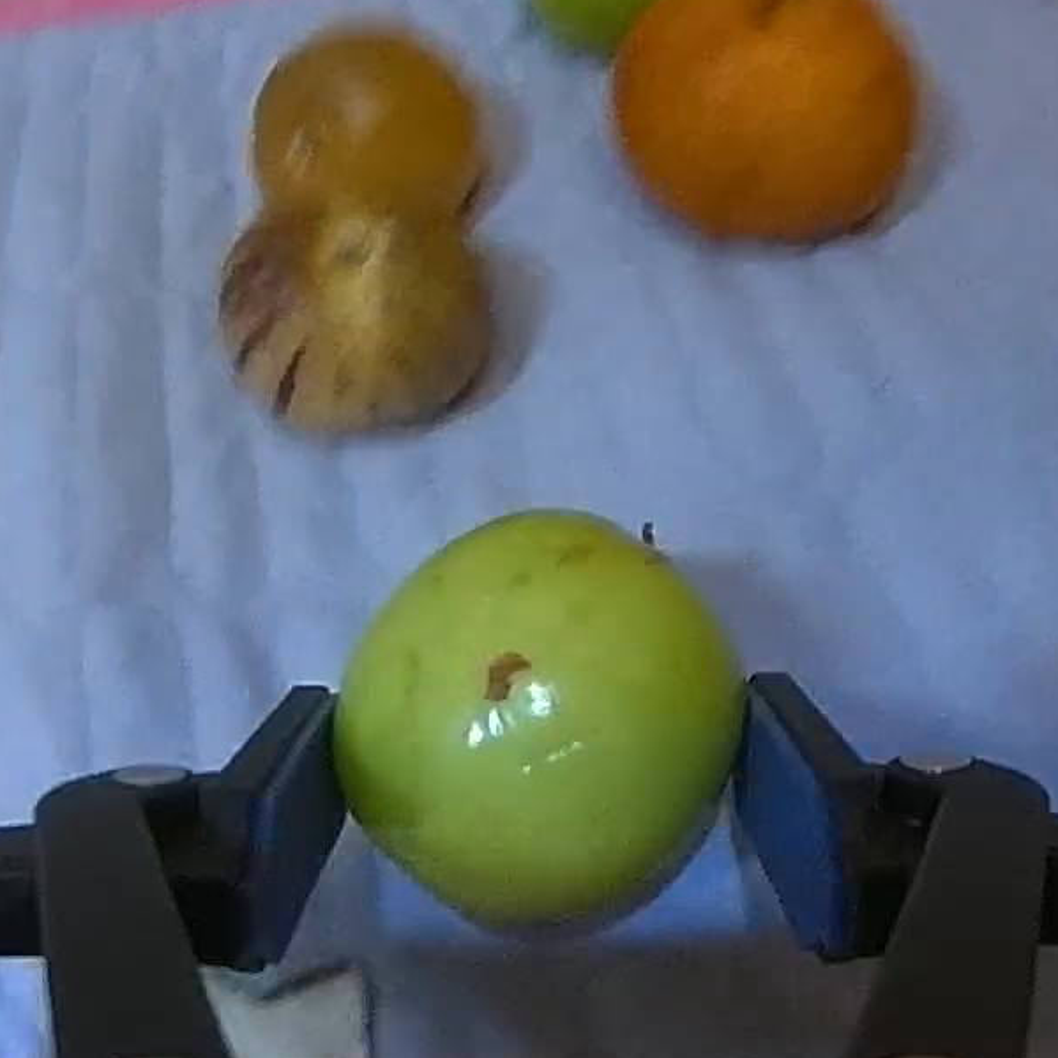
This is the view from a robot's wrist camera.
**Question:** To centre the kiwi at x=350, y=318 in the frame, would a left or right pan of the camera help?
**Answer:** left

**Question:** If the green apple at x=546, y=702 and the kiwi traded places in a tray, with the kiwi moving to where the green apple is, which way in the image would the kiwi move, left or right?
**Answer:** right

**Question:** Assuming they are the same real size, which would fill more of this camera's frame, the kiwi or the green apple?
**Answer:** the green apple

